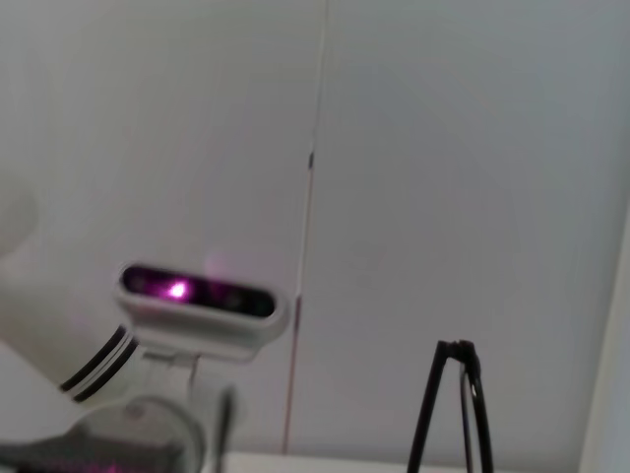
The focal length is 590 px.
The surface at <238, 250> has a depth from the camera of 72.6 cm.
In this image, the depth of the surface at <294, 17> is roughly 65.5 cm.
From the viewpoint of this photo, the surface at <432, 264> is 72.3 cm away.
